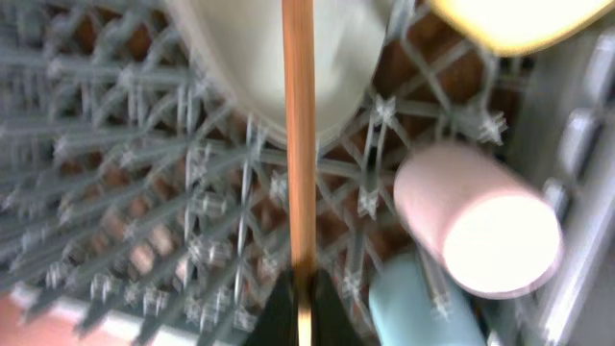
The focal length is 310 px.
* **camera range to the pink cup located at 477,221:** 14.9 cm
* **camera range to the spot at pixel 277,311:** 6.8 cm
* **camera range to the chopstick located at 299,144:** 7.6 cm
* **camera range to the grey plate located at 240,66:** 11.0 cm
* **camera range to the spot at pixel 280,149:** 26.5 cm
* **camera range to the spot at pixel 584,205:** 14.9 cm
